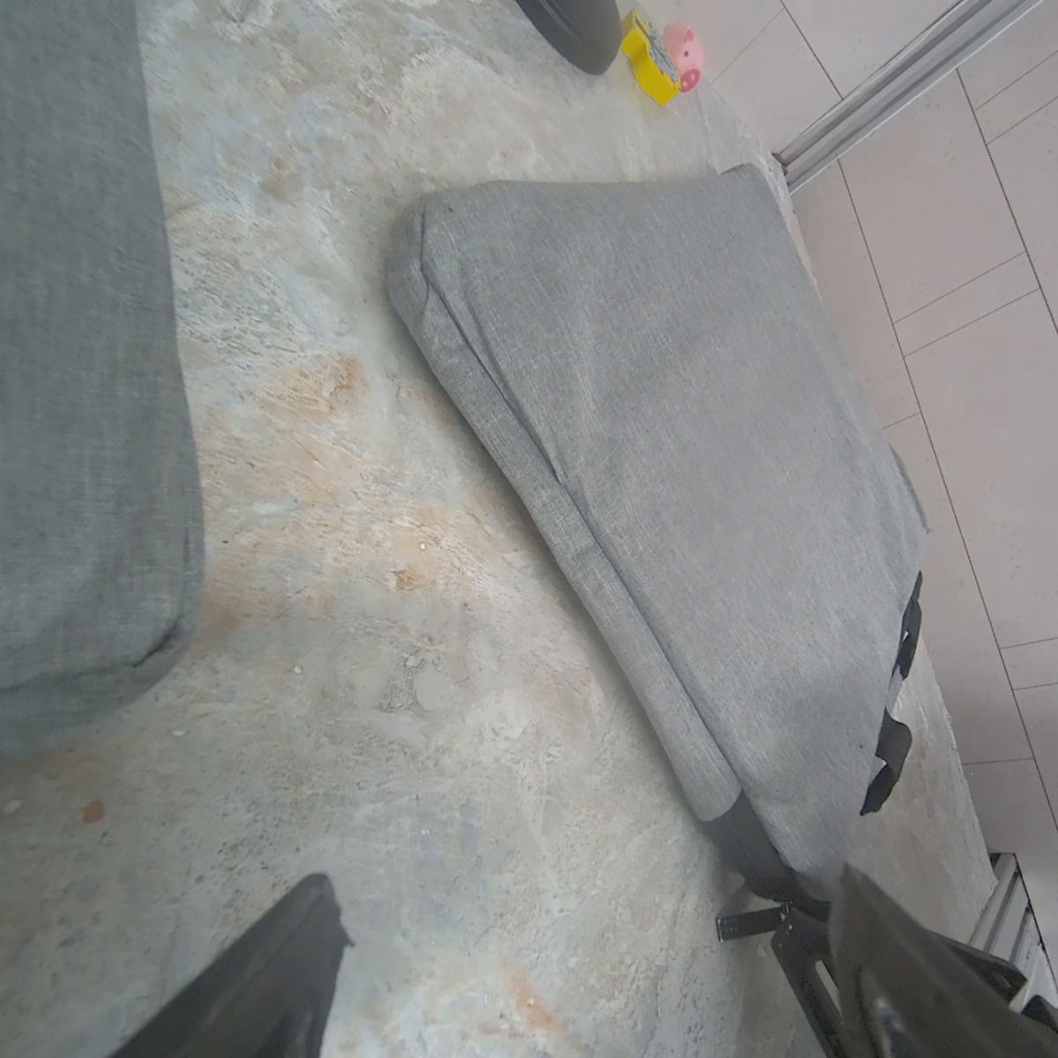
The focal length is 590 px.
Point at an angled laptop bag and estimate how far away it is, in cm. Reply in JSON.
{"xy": [684, 458], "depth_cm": 25.7}
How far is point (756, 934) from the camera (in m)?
0.25
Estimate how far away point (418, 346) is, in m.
0.21
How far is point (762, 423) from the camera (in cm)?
31.6
